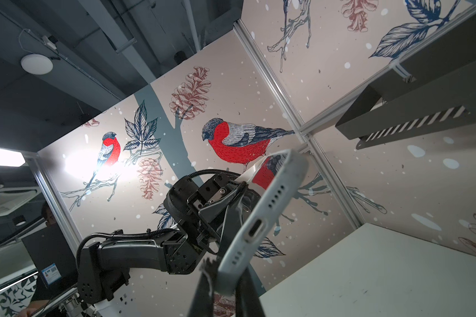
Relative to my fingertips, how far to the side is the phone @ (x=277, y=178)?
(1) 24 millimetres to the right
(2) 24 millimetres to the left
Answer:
(1) 24 millimetres to the right
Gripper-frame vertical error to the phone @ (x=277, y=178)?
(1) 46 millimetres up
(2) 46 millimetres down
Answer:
(1) 46 millimetres up
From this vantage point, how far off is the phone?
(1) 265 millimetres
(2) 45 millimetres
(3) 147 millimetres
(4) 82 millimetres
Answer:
(4) 82 millimetres
